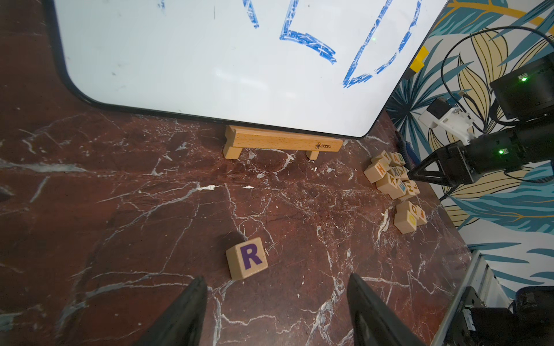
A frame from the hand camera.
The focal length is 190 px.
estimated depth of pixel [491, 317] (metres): 0.348
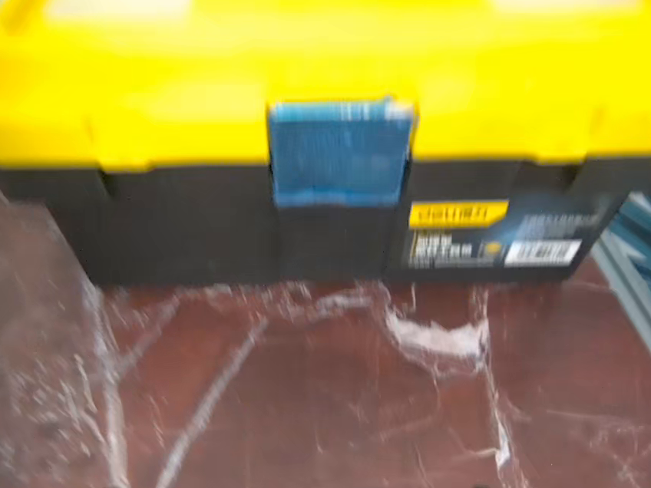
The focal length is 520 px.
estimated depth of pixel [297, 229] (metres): 0.305
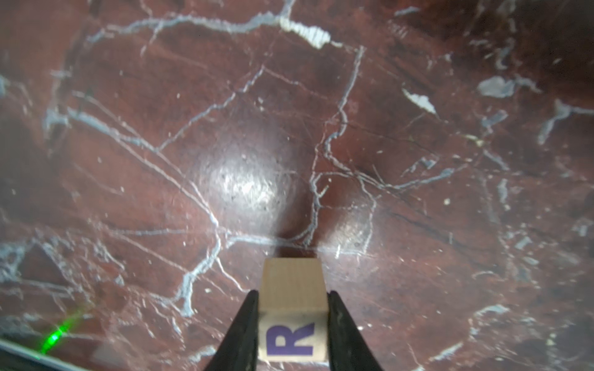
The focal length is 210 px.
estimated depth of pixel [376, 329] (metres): 0.136
